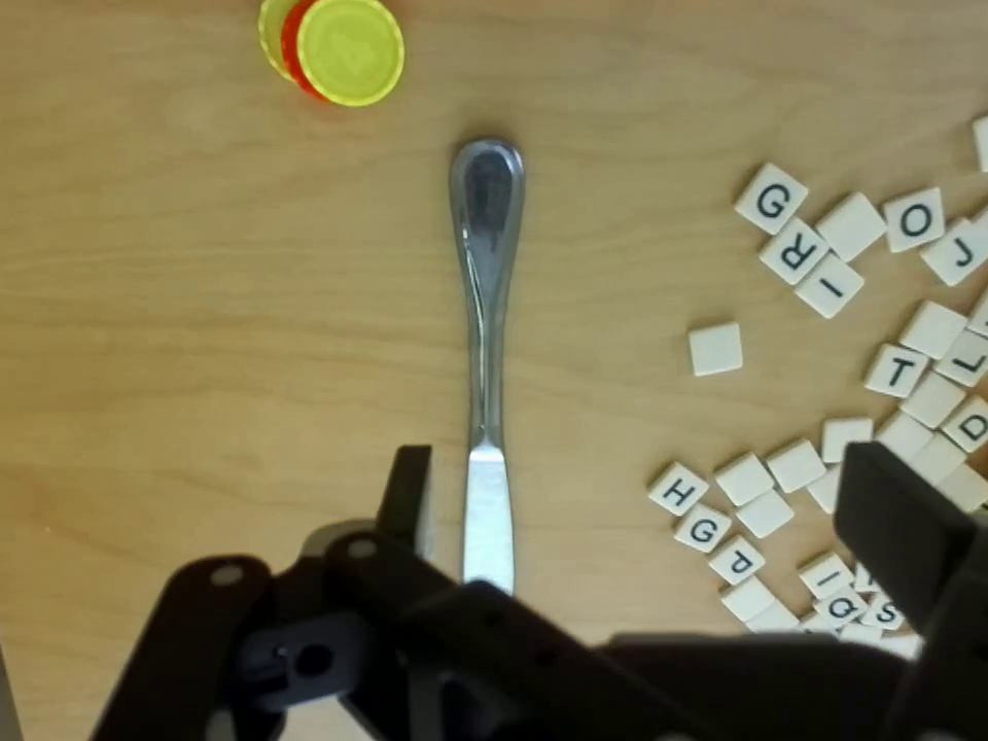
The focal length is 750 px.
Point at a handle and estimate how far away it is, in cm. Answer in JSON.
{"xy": [487, 176], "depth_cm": 25.6}
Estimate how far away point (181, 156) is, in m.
0.253
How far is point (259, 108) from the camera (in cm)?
24.8
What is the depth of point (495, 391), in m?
0.293
